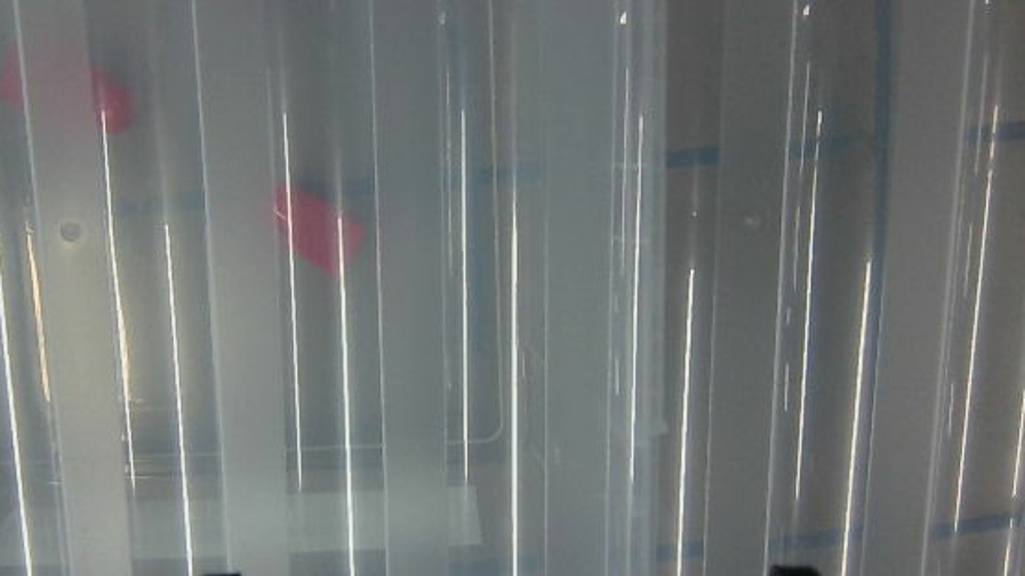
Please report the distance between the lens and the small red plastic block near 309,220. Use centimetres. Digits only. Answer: 31.3
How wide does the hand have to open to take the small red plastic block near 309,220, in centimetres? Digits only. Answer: 2.1
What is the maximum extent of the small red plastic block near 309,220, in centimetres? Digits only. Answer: 3.4
